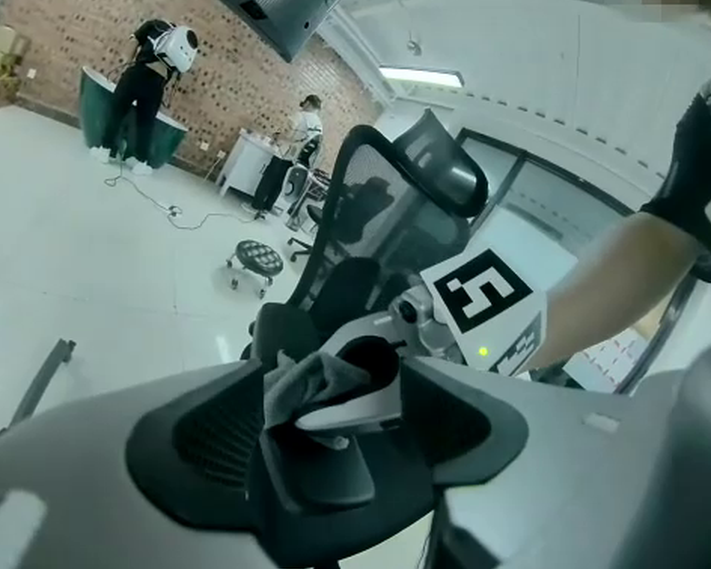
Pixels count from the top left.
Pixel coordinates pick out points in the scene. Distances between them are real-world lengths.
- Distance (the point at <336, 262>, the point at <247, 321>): 3.0 ft.
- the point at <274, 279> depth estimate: 5.7 ft.
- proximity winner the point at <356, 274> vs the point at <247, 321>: The point at <356, 274>.
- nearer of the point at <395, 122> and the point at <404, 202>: The point at <404, 202>.
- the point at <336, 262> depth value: 1.7 ft.
